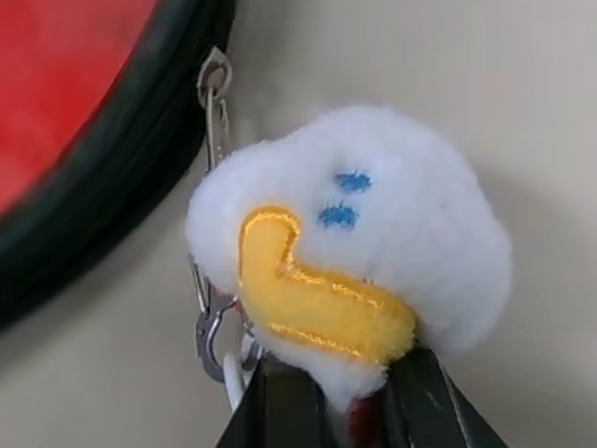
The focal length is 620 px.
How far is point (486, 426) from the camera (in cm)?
6.9
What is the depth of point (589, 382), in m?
0.108
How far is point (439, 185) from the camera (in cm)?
8.0
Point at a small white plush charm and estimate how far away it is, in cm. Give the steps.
Position in the image: (359, 245)
Opposite edges: (271, 141), (447, 353)
Size in the image = sqrt((447 - 271)^2 + (353 - 141)^2) = 276 px
Actual size ≈ 3.7 cm
Depth = focal length * actual size / size in the image = 620 * 3.7 / 276 = 8.3 cm
